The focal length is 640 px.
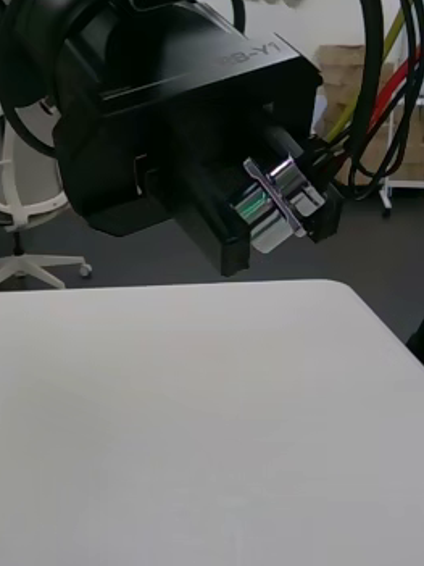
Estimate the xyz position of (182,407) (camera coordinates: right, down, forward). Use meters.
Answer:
(-0.035, 0.146, 0.753)

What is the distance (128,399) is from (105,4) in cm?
57.4

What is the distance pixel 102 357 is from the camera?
88.0cm

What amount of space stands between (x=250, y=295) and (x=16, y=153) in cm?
214.7

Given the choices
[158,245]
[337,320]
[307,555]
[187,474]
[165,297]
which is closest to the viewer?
[307,555]

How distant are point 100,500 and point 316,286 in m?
0.659

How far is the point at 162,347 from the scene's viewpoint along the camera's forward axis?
0.908m

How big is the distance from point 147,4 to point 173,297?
0.882 metres

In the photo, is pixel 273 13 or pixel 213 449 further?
pixel 273 13

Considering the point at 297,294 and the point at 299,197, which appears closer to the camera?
the point at 299,197

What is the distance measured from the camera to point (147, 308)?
1050mm

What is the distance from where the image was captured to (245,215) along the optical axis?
225mm

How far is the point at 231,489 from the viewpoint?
2.007 ft

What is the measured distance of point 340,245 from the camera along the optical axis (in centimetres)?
403.2

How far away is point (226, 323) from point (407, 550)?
0.499 meters

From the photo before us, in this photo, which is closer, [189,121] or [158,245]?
[189,121]

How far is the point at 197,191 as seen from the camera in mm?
232

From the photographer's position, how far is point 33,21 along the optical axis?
0.283m

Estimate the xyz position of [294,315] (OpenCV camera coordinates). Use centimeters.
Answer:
(13.1, 5.1, 102.6)

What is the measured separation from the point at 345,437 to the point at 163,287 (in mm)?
528

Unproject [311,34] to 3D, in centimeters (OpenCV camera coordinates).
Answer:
(83.1, -207.2, 523.9)

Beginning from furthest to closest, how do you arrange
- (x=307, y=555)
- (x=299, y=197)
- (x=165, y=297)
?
(x=165, y=297)
(x=307, y=555)
(x=299, y=197)

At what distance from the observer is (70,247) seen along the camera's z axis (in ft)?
12.845
